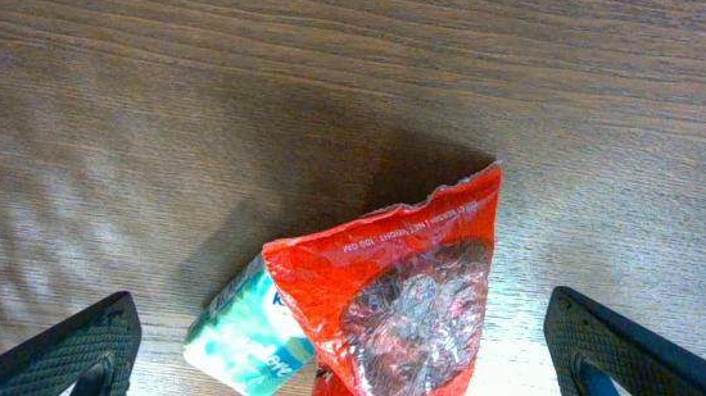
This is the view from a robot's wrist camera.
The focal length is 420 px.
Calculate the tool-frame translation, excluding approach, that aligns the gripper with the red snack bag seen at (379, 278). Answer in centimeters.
Right: 1.4 centimetres; down: 3.6 centimetres.
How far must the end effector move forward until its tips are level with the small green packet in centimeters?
About 6.9 centimetres.
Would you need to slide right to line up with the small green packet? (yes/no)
No.
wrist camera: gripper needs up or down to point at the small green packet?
Down.
